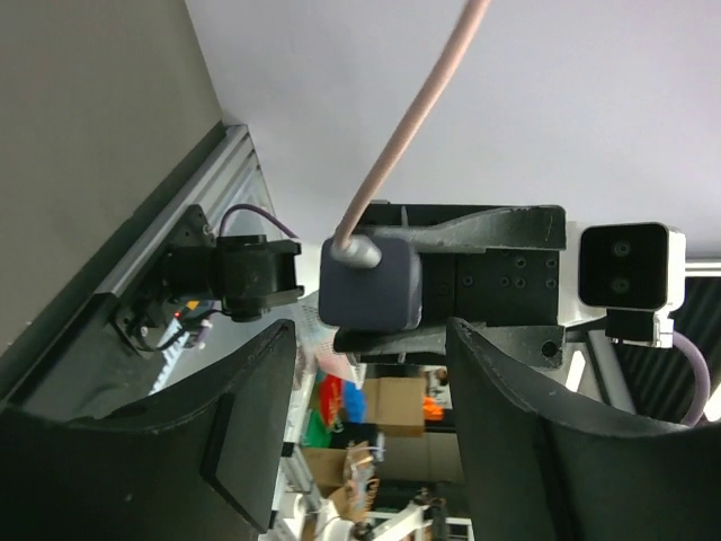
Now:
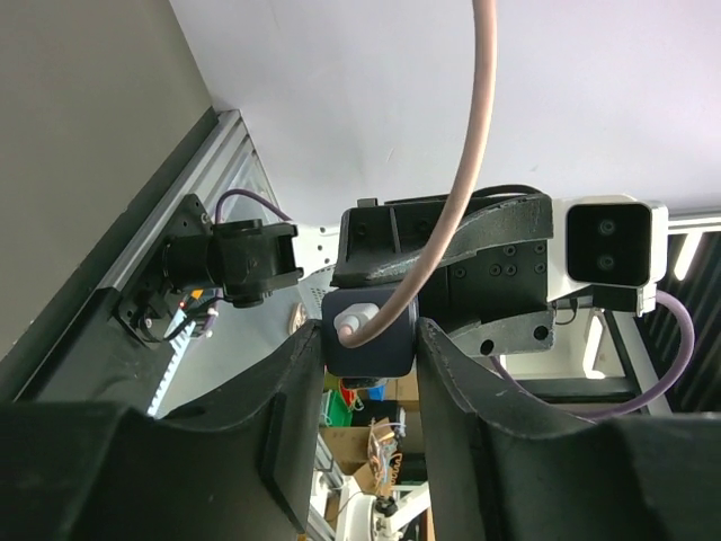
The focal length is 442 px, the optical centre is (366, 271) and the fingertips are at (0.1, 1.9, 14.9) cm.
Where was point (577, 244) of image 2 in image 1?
[590, 266]
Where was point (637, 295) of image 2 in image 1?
[653, 323]
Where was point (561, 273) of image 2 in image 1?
[573, 296]
